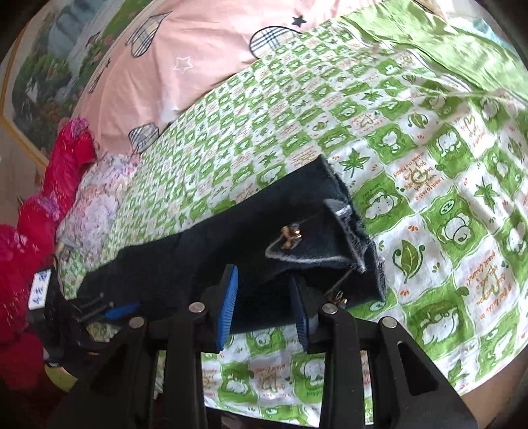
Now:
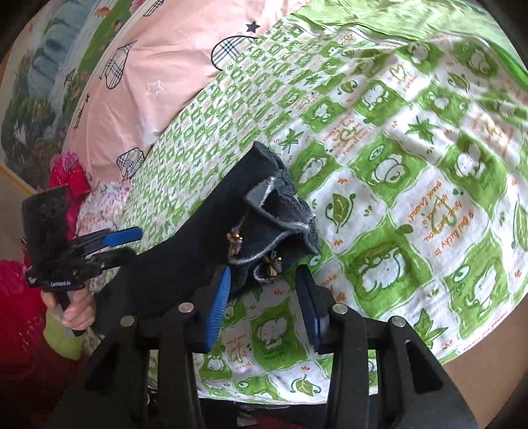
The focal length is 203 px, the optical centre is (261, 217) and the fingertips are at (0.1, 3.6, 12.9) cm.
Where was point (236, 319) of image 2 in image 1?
[272, 349]
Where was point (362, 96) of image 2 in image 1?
[437, 139]
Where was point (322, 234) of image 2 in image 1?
[390, 281]
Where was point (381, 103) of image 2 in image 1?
[453, 152]
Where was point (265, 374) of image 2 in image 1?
[299, 404]
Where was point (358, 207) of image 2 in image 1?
[427, 261]
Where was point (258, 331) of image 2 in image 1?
[301, 367]
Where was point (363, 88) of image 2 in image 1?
[436, 128]
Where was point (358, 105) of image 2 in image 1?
[433, 148]
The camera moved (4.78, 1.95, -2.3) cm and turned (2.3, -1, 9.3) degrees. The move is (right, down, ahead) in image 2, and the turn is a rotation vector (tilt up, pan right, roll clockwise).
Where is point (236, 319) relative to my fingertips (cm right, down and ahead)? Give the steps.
In image 1: (272, 349)
Lens distortion: too large to triangulate
Estimated depth ≈ 14.9 cm
Right of the camera ≈ -2.0 cm
Down from the camera ≈ 8.3 cm
Offset = (right, down, depth) − fingertips = (-2.0, 8.3, 14.9) − (0.1, 3.6, 12.9) = (-2.1, 4.7, 2.0) cm
Between the fingers? no
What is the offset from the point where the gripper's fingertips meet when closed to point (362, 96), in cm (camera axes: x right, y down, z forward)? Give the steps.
In image 1: (437, 139)
Lens distortion: too large to triangulate
Estimated depth ≈ 13.4 cm
Right of the camera ≈ 8.5 cm
Down from the camera ≈ -10.2 cm
Offset = (right, down, depth) − fingertips = (8.5, -10.2, 13.4) − (0.1, 3.6, 12.9) = (8.4, -13.8, 0.5) cm
Between the fingers? no
